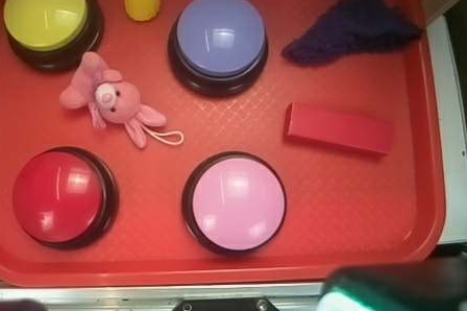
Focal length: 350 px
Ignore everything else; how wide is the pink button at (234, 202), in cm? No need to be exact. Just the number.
8
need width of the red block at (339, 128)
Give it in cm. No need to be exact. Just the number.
3
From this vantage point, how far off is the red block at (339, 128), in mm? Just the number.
296
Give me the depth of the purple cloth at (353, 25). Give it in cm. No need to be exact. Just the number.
30
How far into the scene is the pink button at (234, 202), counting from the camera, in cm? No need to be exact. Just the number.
27
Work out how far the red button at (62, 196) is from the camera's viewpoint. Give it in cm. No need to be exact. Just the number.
27
